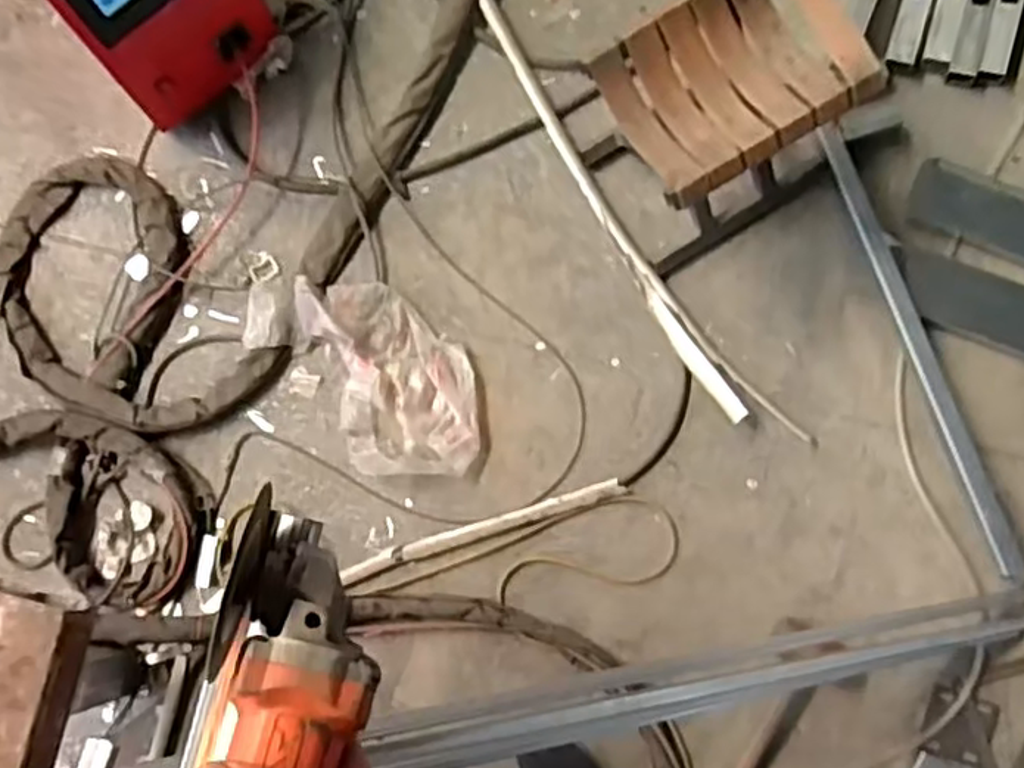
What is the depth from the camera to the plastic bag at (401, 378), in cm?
137.0
